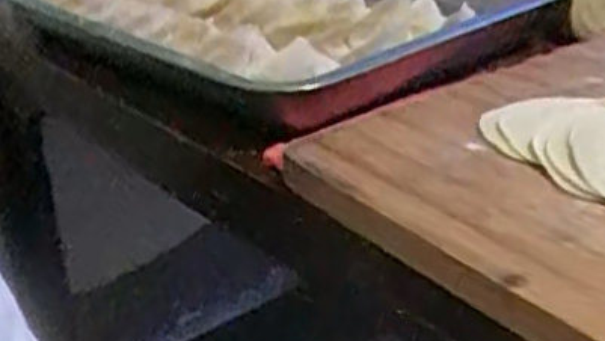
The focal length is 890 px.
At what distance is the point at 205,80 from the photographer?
47.4 centimetres

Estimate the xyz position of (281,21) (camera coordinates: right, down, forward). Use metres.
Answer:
(-0.014, -0.100, 0.594)

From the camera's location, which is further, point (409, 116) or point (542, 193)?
point (409, 116)

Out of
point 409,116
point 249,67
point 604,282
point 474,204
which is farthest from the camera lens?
point 249,67

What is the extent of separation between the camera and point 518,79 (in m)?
0.48

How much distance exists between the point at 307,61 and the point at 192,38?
8.8cm

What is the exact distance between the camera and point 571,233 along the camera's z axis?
1.097ft

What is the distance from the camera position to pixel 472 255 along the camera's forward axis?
329 mm

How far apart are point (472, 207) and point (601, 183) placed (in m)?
0.05

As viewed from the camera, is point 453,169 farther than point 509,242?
Yes

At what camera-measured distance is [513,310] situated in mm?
306

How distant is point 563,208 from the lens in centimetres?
35.3

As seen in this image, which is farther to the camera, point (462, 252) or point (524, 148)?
point (524, 148)

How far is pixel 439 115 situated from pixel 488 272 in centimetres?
14.6

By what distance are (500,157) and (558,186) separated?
0.106ft

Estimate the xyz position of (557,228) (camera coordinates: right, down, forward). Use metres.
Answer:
(0.095, 0.022, 0.339)

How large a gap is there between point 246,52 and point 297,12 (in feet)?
0.30

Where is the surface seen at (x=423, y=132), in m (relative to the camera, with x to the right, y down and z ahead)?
(0.057, -0.018, 0.427)

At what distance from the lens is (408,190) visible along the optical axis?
374 millimetres

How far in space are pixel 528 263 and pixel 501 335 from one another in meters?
0.03

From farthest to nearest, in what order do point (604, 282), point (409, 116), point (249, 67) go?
point (249, 67) > point (409, 116) > point (604, 282)

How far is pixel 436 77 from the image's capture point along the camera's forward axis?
51.3 cm

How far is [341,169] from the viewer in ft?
1.29
